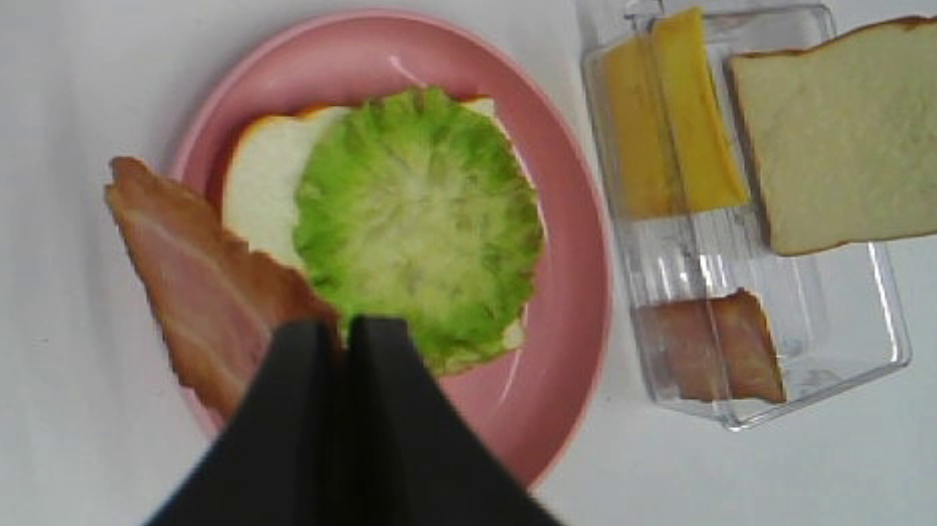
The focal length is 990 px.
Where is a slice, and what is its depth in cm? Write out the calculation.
Pixel: (861, 123)
Endpoints: (852, 32), (885, 237)
Size in the image = sqrt((885 - 852)^2 + (237 - 32)^2) = 208 px
Real size: about 9.9 cm
Depth = focal length * real size / size in the image = 990 * 9.9 / 208 = 47.1 cm
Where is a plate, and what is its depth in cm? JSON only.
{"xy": [522, 400], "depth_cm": 43.1}
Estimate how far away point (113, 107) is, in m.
0.378
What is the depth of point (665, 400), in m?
0.476
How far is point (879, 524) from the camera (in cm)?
54.3
